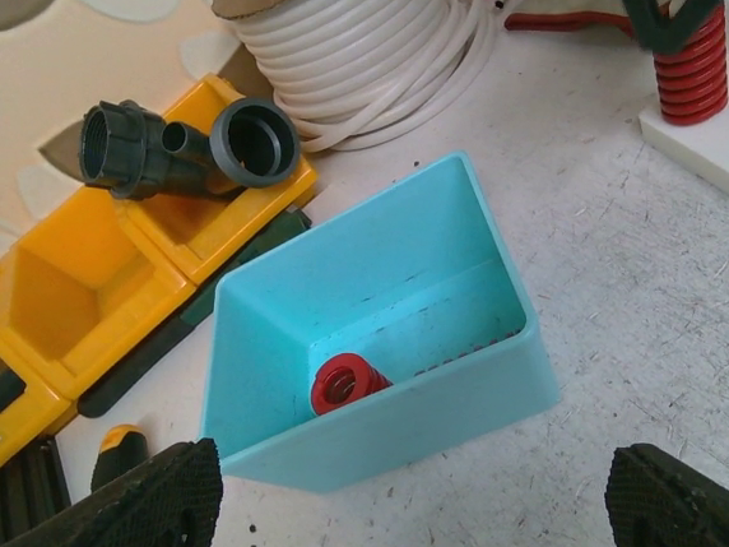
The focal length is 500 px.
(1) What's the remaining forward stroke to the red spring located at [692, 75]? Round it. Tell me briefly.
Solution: Something like 18 cm.
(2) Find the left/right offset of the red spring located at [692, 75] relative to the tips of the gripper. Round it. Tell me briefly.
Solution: 12 cm right.
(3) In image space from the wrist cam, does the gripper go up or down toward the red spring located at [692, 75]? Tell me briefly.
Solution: Up from the camera's view.
